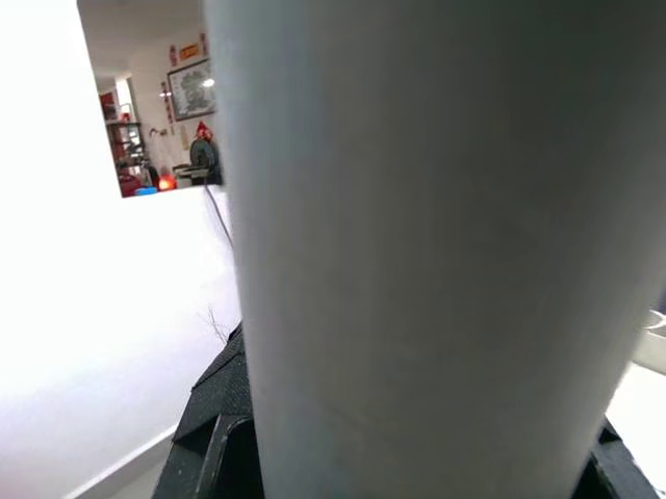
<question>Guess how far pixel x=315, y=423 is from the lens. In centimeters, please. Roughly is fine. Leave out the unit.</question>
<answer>6</answer>
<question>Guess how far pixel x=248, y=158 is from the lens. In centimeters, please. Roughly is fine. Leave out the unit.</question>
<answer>5</answer>
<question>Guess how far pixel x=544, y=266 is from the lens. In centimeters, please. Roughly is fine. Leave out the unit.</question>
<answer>5</answer>
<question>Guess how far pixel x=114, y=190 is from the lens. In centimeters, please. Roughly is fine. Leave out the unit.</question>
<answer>113</answer>
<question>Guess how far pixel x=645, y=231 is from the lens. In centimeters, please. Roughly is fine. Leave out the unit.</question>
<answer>5</answer>
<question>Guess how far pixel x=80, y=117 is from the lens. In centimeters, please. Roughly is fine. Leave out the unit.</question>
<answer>105</answer>
